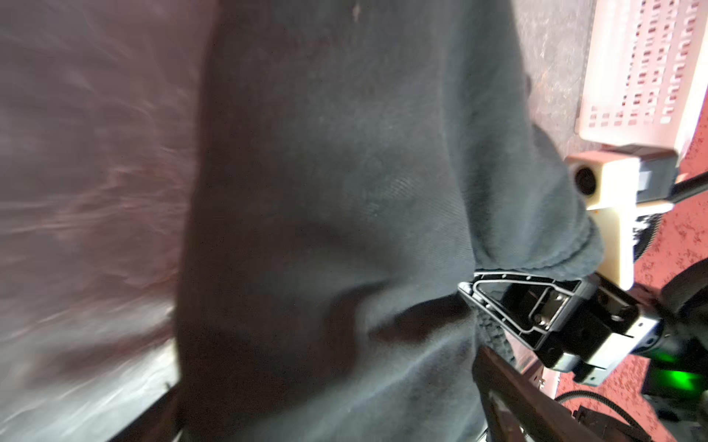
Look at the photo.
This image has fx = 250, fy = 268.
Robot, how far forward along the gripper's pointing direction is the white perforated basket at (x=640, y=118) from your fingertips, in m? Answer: 0.261
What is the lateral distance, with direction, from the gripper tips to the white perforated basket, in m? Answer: 0.362 right
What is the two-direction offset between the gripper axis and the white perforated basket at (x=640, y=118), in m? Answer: 0.362 right; 0.054 up
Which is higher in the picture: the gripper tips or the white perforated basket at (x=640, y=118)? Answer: the white perforated basket at (x=640, y=118)
